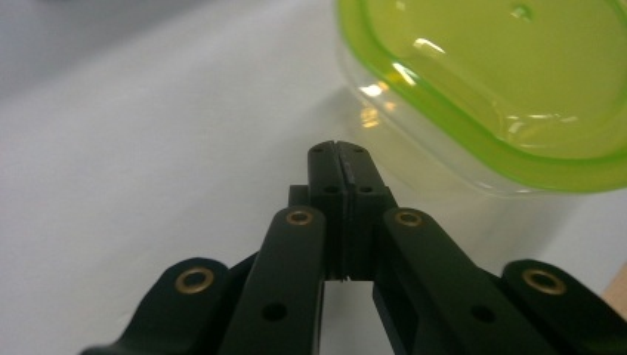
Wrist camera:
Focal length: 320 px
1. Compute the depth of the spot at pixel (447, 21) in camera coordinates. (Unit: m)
0.164
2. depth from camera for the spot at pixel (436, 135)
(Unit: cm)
13.3
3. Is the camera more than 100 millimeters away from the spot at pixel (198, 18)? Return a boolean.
true
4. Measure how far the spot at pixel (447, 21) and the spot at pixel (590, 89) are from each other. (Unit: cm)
8.1
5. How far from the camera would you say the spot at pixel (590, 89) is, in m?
0.163
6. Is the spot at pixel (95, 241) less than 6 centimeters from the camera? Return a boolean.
false
